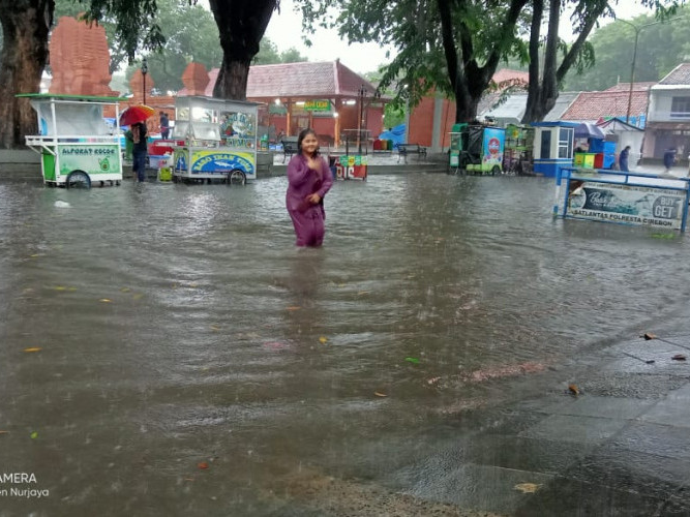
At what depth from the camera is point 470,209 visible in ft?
46.7

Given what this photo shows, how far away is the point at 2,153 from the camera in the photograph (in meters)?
16.7

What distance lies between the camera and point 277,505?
2740 mm

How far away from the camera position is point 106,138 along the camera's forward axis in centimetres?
1576

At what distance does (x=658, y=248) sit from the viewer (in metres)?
9.75

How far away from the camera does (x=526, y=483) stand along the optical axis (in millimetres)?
2870

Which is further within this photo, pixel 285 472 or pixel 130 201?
pixel 130 201

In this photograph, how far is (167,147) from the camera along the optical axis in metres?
20.6

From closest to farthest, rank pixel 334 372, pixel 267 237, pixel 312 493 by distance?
pixel 312 493 < pixel 334 372 < pixel 267 237

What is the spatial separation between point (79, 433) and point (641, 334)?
441 centimetres

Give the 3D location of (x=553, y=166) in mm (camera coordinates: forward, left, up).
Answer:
(27782, -8879, 3891)

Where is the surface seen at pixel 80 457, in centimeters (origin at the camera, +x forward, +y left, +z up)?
(310, 126, -95)

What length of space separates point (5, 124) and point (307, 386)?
16.3 metres

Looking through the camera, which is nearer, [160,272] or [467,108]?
[160,272]

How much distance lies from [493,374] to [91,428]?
8.38 ft

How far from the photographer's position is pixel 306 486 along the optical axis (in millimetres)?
2899

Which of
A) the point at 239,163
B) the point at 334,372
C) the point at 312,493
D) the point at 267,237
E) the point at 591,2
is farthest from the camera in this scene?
the point at 591,2

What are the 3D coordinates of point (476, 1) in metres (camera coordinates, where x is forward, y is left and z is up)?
(27.00, -5.43, 10.63)

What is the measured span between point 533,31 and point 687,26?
42.4 metres

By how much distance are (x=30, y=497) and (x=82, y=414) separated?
84cm

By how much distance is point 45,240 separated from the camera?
28.2 ft

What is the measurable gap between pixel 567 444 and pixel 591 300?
11.6 ft

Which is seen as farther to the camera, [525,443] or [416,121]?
[416,121]
